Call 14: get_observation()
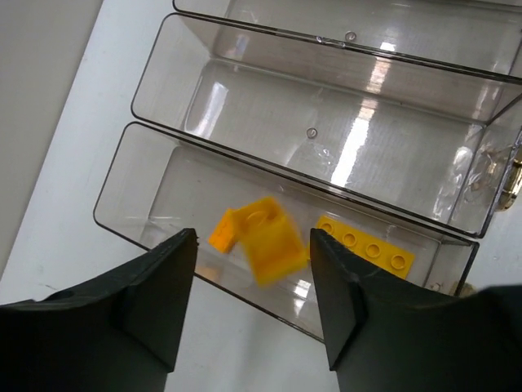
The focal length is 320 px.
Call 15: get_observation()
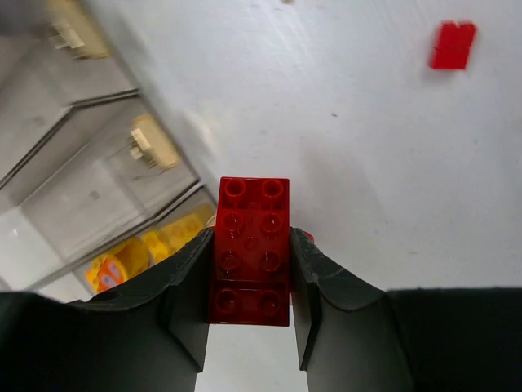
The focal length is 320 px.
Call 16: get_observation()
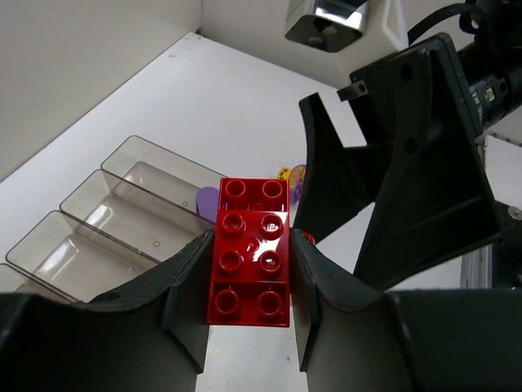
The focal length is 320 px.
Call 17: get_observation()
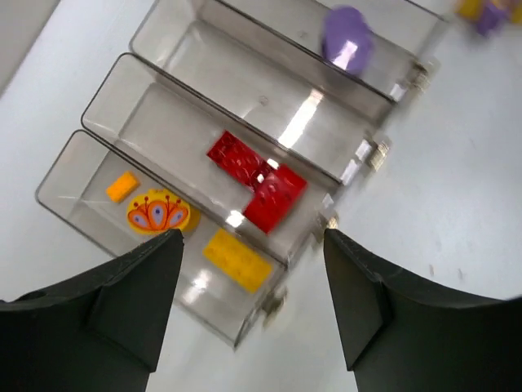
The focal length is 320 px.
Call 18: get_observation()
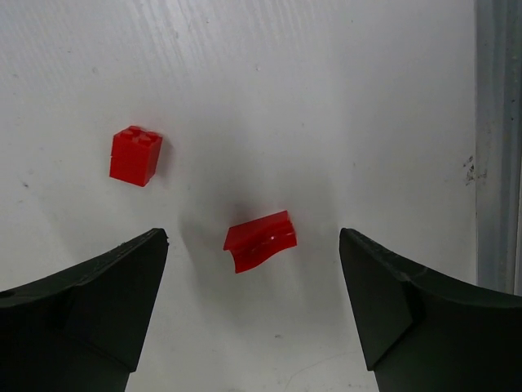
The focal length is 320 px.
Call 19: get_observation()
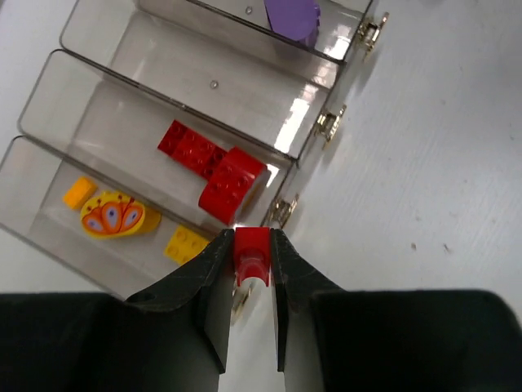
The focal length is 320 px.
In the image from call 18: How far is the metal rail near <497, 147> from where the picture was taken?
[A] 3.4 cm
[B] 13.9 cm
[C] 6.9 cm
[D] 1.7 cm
[B]
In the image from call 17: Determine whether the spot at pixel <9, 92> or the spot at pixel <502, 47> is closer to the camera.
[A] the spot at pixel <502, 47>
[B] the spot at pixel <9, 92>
[A]
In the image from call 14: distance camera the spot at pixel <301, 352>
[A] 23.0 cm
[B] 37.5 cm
[A]
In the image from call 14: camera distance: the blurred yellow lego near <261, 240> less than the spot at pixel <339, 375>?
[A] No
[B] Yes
[A]
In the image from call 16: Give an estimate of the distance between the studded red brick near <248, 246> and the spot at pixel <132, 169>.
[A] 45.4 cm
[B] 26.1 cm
[A]
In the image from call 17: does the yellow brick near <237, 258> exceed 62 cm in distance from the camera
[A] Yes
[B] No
[B]
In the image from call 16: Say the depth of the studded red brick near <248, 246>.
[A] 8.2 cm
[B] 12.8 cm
[B]
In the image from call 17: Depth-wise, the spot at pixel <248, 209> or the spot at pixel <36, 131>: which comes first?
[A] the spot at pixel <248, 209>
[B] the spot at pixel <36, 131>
[A]
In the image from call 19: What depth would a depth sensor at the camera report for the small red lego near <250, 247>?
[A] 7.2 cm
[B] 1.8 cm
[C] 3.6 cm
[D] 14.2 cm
[D]
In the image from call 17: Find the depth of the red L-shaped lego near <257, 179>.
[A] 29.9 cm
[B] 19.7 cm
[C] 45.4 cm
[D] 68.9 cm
[A]
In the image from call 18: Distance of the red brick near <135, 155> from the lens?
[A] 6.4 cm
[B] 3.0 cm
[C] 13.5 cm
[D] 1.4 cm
[C]
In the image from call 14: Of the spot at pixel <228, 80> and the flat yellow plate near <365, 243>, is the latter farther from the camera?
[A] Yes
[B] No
[B]
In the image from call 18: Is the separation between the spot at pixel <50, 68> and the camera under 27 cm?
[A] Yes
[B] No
[A]
